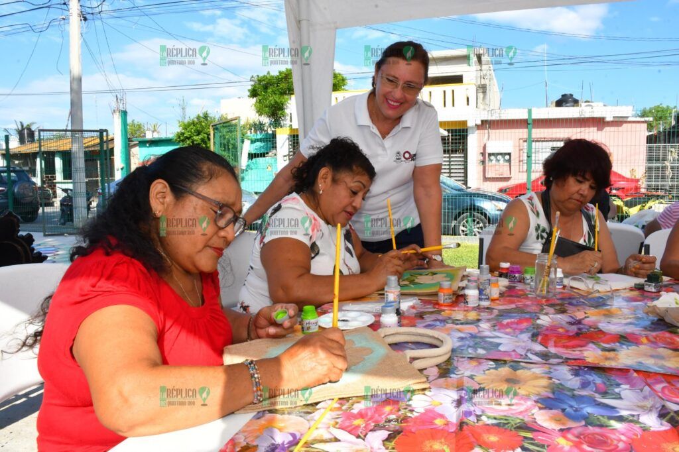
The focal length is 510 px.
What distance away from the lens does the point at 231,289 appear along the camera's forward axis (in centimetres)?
273

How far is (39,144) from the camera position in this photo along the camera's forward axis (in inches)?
409

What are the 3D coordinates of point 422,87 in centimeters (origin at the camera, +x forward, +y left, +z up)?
(263, -42, 71)

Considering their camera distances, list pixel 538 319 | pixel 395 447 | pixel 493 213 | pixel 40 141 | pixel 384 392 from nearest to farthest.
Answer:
pixel 395 447
pixel 384 392
pixel 538 319
pixel 493 213
pixel 40 141

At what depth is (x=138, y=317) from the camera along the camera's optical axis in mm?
1058

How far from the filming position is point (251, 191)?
10.9 meters

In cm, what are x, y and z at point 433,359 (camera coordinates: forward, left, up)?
(130, -24, -34)

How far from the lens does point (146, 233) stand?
130cm

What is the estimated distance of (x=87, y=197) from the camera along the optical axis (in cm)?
1088

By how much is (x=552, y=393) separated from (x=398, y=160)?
73.2 inches

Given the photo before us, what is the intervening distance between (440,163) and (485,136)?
13.9 metres

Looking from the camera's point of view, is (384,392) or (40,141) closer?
(384,392)

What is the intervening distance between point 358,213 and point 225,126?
8.23 m

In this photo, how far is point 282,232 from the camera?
6.57 feet

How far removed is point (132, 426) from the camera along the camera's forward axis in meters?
0.95

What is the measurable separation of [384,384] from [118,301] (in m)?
0.59

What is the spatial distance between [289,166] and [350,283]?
97cm

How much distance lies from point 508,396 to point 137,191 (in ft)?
3.36

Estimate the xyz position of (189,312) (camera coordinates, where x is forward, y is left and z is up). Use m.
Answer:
(1.38, 0.41, -0.23)

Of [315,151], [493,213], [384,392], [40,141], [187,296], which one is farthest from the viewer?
[40,141]

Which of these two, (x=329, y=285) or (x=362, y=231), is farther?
(x=362, y=231)

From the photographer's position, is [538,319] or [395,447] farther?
[538,319]

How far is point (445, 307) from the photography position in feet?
6.38
